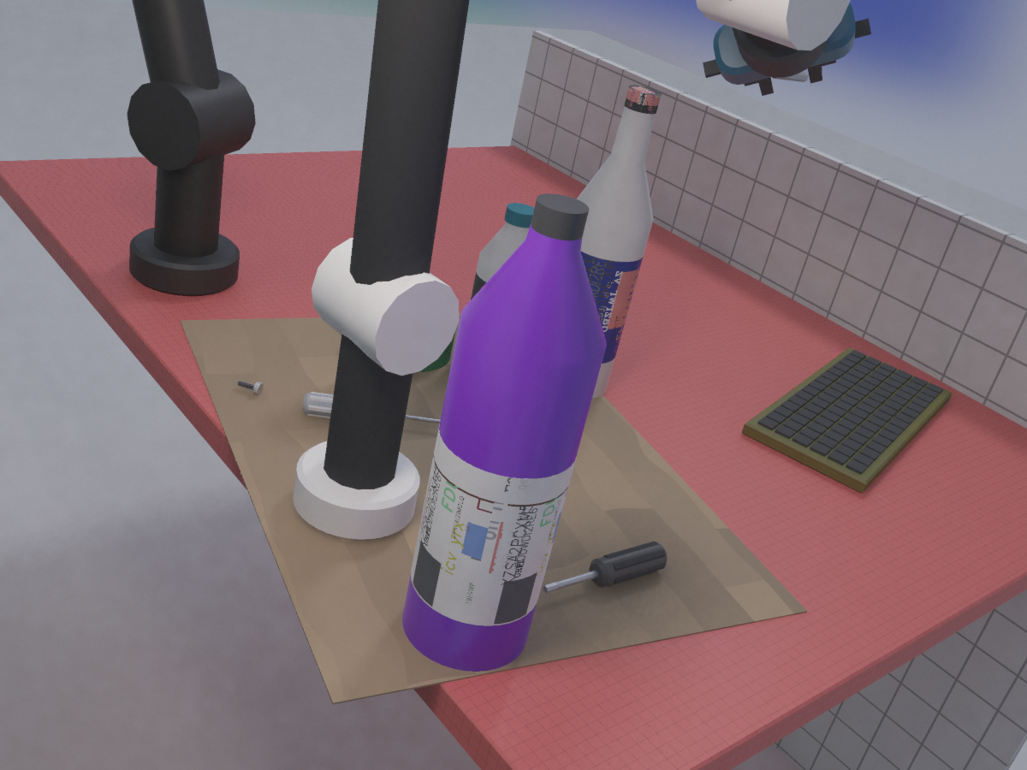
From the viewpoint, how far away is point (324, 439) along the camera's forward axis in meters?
0.90

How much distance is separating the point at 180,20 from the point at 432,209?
17.66 inches

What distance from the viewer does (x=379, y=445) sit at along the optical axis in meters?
0.78

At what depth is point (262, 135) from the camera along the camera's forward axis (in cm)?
363.4

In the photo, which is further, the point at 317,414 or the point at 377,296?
the point at 317,414

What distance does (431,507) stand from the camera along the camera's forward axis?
665 millimetres

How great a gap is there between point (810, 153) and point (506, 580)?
0.91 metres

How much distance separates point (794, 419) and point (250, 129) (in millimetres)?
627

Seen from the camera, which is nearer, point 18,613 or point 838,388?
point 838,388

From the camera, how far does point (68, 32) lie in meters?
4.29

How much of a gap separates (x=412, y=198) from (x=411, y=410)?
32.7 centimetres

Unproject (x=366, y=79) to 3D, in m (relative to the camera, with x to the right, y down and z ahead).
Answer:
(-0.637, -1.328, 4.599)

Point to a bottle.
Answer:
[506, 447]

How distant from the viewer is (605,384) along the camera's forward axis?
1.07m

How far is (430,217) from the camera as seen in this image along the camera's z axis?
0.70m

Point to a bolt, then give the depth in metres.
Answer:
(254,387), 0.937 metres

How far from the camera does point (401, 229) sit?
692 mm

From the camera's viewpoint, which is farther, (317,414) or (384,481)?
(317,414)

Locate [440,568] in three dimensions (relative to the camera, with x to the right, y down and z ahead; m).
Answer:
(-0.046, 0.116, 0.669)
